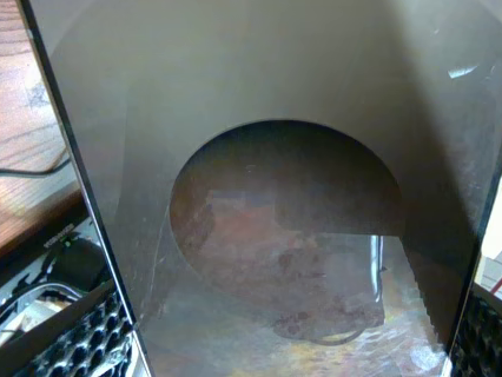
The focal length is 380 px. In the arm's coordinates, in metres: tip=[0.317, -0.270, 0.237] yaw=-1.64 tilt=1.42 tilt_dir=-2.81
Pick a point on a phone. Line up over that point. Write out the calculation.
Phone: at (286, 87)
Where the gripper would land: (287, 300)
Offset right in the image ≈ 0.044 m
Offset up in the image ≈ 0.031 m
Image right, in the arm's axes = (cos(yaw), sin(yaw)) = (cos(-1.64), sin(-1.64)) = (-0.069, -0.998)
Image up, in the arm's axes = (-sin(yaw), cos(yaw)) = (0.998, -0.069)
Move = offset right × image right + offset up × image up = 0.044 × (-0.069, -0.998) + 0.031 × (0.998, -0.069) = (0.028, -0.046) m
New position = tip + move = (0.317, -0.270) + (0.028, -0.046) = (0.345, -0.316) m
Length of the move = √(0.028² + (-0.046)²) = 0.054 m
Lined up before moving (within 0.02 m)? 0.054 ≥ 0.02, so no
